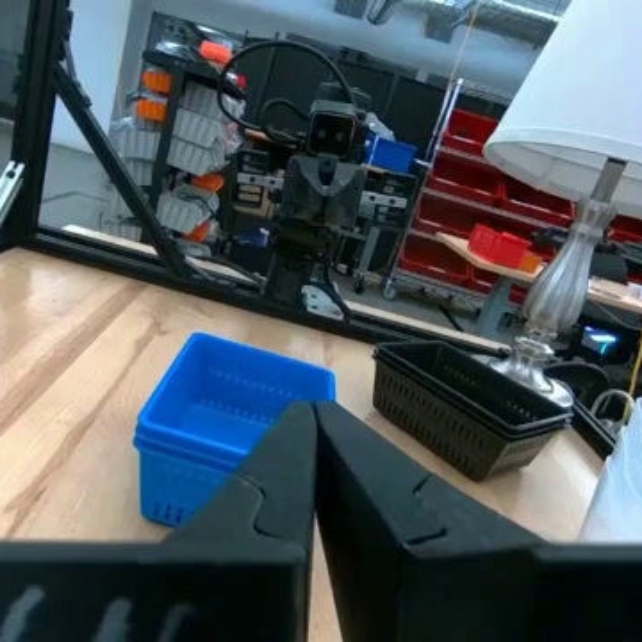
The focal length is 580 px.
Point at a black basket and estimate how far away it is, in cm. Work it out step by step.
Pixel: (468, 411)
Edge pixels: (377, 365), (536, 453)
Apparent size = √((536 - 377)² + (453 - 365)²) = 182 px
True size ≈ 15.3 cm
Depth = focal length × true size / apparent size = 580 × 15.3 / 182 = 48.8 cm
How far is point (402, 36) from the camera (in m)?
4.285
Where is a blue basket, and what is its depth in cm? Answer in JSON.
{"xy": [229, 386], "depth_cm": 44.8}
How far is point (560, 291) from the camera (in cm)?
61.6
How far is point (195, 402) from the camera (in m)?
0.452
